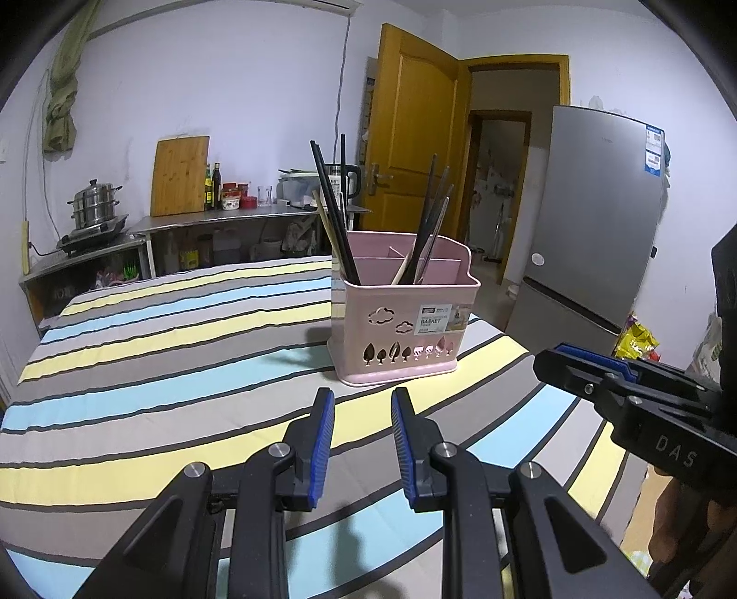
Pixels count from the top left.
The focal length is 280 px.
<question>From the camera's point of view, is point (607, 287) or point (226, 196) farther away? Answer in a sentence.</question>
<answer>That's point (226, 196).</answer>
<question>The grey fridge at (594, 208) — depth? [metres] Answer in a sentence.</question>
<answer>The camera is 0.695 meters from the grey fridge at (594, 208).</answer>
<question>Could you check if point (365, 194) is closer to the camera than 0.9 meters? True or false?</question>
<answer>False.</answer>
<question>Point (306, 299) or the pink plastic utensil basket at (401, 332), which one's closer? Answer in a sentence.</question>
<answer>It's the pink plastic utensil basket at (401, 332).</answer>
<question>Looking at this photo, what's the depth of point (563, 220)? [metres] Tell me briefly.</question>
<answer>Approximately 0.821 meters.</answer>
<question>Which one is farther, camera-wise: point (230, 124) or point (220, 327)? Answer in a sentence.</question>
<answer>The more distant is point (230, 124).</answer>
